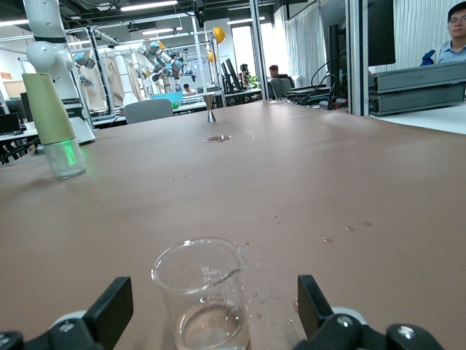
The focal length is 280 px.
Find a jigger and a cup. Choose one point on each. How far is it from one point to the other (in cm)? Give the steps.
Jigger: pixel (207, 98), depth ≈ 120.8 cm
Cup: pixel (196, 273), depth ≈ 23.7 cm
Offset across the image ≈ 42.4 cm
Depth offset = 120.8 − 23.7 = 97.1 cm
Distance = √(offset across the image² + depth offset²) = √(42.4² + 97.1²) = 106.0 cm
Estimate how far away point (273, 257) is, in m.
0.249
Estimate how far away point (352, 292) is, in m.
0.196
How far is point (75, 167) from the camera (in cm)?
65.9
